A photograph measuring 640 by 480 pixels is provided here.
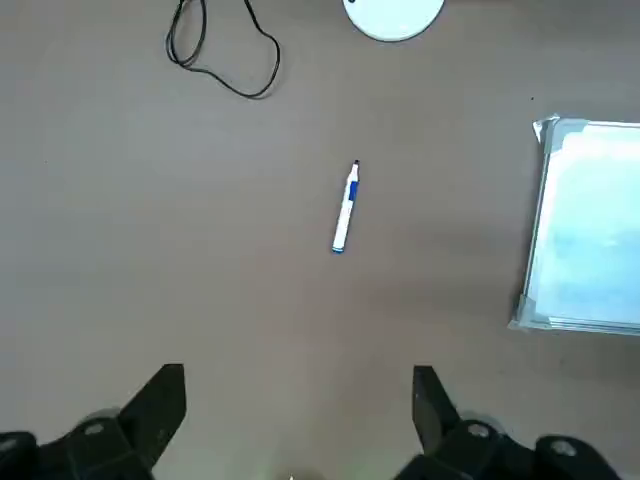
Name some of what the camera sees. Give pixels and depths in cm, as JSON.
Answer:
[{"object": "marker", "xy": [344, 207], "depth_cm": 56.0}]

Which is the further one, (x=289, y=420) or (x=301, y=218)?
(x=289, y=420)

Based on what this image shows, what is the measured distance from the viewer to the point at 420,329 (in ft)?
1.934

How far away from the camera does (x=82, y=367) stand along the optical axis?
636mm

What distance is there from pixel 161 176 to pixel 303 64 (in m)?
0.265

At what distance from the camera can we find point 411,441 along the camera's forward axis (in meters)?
0.618

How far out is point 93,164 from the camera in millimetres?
583

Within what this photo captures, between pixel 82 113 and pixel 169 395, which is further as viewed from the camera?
pixel 82 113

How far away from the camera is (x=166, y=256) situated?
0.598m

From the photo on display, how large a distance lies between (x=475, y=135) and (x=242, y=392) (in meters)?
0.527

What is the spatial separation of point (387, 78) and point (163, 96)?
0.323 m

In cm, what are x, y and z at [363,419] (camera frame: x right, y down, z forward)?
(6.7, 27.8, 61.7)

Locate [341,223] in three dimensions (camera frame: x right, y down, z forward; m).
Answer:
(0.029, -0.032, 0.563)

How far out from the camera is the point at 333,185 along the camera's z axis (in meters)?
0.565

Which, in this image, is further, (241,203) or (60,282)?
(60,282)

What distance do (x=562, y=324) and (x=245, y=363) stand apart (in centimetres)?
48.0

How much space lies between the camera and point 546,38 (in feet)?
1.687

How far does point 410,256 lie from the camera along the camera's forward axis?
0.574 metres
